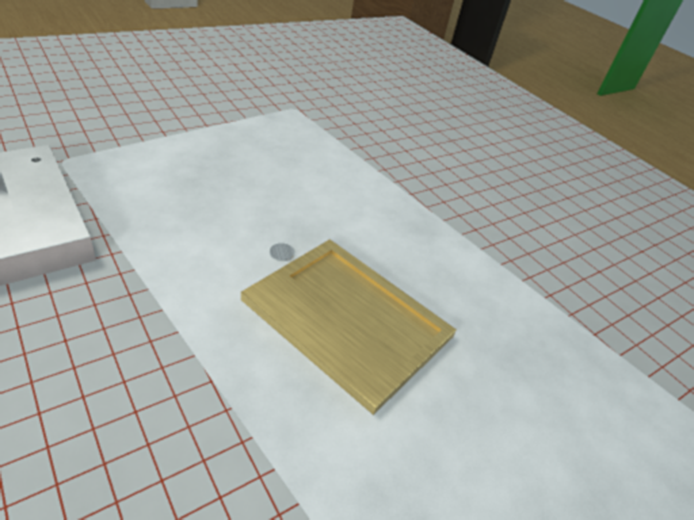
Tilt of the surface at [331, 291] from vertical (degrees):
90
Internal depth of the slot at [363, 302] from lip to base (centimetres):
0.4
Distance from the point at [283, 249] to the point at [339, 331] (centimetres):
10.2
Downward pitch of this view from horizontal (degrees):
42
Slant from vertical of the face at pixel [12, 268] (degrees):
0
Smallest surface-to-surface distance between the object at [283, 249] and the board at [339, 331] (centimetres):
0.9
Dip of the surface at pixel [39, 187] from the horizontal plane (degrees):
0
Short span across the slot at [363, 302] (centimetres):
4.9
